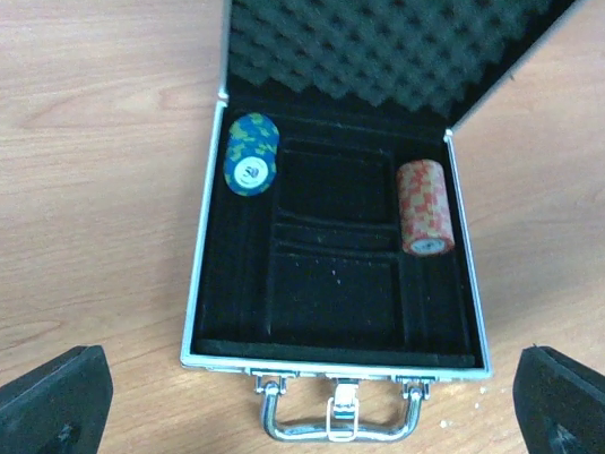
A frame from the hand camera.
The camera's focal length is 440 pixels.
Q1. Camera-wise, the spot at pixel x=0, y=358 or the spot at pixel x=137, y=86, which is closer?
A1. The spot at pixel x=0, y=358.

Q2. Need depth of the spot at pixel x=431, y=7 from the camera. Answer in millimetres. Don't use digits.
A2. Two hundred seventy-three millimetres.

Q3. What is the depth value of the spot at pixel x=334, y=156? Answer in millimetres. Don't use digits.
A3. Three hundred seventy-eight millimetres.

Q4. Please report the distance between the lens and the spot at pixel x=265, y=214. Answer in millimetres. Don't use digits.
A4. Three hundred forty-three millimetres.

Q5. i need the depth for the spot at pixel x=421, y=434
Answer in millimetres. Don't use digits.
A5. Three hundred three millimetres.

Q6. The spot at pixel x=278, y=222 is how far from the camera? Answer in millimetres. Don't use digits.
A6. Three hundred thirty-nine millimetres.

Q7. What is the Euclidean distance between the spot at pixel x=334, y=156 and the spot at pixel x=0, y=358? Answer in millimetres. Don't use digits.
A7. Two hundred seventy-five millimetres.

